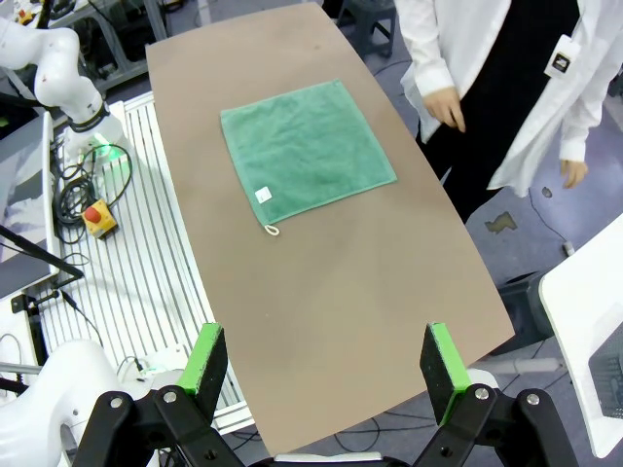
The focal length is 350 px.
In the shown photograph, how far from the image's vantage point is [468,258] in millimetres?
762

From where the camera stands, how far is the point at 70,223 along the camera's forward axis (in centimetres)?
86.2

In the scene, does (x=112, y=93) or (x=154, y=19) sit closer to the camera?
(x=154, y=19)

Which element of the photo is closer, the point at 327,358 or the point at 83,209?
the point at 327,358

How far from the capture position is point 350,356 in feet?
2.224

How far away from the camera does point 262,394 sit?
2.112 ft

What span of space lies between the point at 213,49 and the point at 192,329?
0.804 metres

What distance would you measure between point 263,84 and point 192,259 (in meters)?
0.504

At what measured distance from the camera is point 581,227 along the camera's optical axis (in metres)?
1.836

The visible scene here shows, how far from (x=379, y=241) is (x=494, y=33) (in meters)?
0.504

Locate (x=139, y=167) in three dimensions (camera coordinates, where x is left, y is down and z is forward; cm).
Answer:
(51.4, -21.9, 94.4)

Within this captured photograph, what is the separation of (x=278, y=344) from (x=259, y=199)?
31.7cm

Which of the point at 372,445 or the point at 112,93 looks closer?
the point at 372,445

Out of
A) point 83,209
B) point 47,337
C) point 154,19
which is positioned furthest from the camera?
point 154,19

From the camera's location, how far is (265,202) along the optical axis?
773 millimetres

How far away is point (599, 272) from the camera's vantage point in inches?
30.43

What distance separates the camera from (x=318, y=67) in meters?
0.918

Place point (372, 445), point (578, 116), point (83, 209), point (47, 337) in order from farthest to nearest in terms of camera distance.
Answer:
point (372, 445), point (83, 209), point (47, 337), point (578, 116)

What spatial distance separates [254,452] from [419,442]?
75.6 centimetres

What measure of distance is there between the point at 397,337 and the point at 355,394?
14.6 cm

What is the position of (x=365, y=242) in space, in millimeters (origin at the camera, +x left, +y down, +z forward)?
(-113, 3, 757)

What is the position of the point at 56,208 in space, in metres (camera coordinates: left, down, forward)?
(0.769, -0.099, 0.858)

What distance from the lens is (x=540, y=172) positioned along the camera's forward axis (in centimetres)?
194.0
